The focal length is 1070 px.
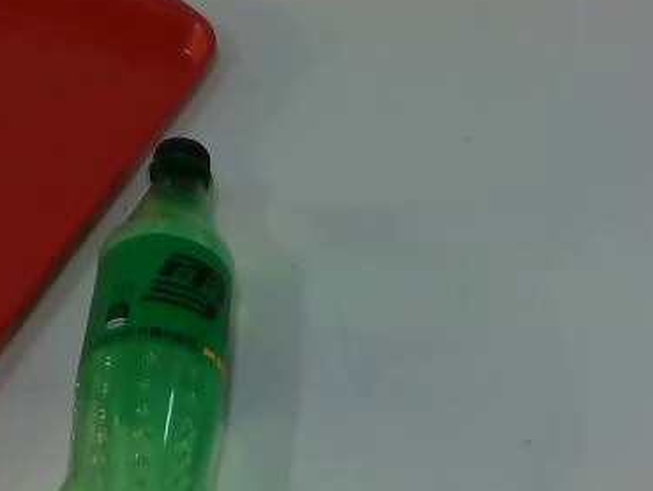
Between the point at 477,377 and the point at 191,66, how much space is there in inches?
10.68

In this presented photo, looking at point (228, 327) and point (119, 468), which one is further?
point (228, 327)

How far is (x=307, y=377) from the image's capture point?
0.49 metres

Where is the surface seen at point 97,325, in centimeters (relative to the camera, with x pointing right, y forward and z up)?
(-9.4, 44.5, -3.3)

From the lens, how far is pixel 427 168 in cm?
57.9

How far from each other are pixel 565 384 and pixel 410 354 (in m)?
0.07

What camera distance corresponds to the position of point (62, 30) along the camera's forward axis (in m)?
0.68

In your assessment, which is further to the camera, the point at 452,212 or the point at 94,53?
the point at 94,53

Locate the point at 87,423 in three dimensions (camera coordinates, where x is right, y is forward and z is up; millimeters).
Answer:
(-93, 418, -69)

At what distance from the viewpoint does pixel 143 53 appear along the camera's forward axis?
65.9cm

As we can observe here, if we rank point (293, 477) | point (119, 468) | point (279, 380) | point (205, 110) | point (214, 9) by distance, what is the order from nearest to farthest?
point (119, 468)
point (293, 477)
point (279, 380)
point (205, 110)
point (214, 9)

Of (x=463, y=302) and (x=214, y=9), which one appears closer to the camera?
(x=463, y=302)

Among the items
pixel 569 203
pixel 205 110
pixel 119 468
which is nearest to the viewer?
pixel 119 468

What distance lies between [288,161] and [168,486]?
234 millimetres

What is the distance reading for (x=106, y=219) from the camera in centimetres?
56.6

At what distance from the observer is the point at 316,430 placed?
1.527ft

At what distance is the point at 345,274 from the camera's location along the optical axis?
1.736 ft

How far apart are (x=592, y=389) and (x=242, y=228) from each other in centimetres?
19.5

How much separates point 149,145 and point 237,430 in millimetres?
195

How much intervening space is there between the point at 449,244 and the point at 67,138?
224 mm

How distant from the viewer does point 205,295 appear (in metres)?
0.46

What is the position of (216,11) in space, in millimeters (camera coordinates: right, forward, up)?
(-69, 689, 145)

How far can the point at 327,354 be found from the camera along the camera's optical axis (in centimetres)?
49.5
